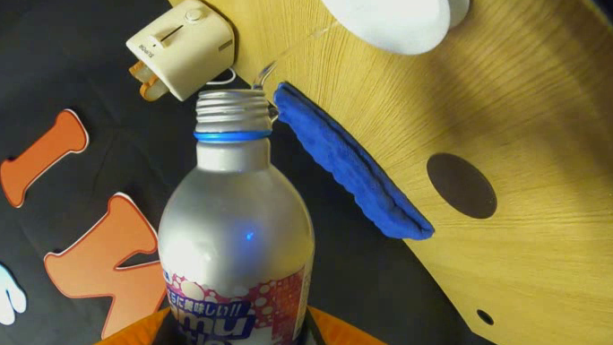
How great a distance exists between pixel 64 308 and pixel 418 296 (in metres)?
0.84

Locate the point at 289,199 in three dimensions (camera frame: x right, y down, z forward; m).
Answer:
(-0.006, 0.011, 0.101)

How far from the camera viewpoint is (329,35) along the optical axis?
0.895ft

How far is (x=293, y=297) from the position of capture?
9.9 centimetres

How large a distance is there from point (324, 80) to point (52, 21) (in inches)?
28.90

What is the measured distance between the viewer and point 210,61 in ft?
1.54

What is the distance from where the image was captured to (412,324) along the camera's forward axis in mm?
545

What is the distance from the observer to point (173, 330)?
0.10m

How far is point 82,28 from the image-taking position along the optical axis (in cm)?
46.1

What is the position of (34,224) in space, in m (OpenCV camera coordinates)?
(-0.612, 0.126, 0.425)

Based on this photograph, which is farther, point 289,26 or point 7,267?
point 7,267

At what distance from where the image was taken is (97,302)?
45.3cm

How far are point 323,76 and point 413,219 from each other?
274 millimetres

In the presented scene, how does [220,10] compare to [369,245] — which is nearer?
[220,10]

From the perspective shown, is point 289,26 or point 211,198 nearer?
point 211,198

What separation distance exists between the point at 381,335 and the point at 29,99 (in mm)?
1044

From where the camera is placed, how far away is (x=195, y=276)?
0.08 metres

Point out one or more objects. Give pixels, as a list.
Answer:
- aluminium water bottle (236, 245)
